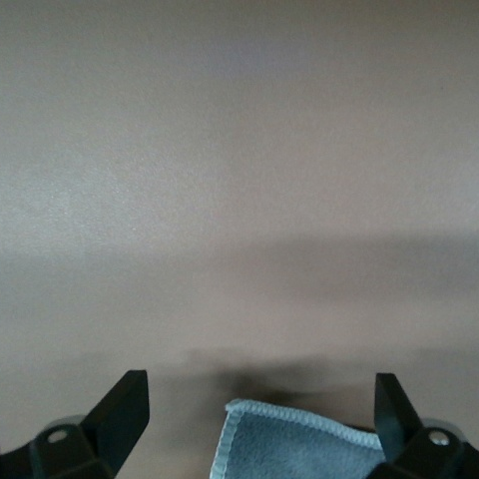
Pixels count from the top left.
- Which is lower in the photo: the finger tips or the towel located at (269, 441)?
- the towel located at (269, 441)
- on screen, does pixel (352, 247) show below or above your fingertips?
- above
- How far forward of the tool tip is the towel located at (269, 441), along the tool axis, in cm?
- about 1.0 centimetres
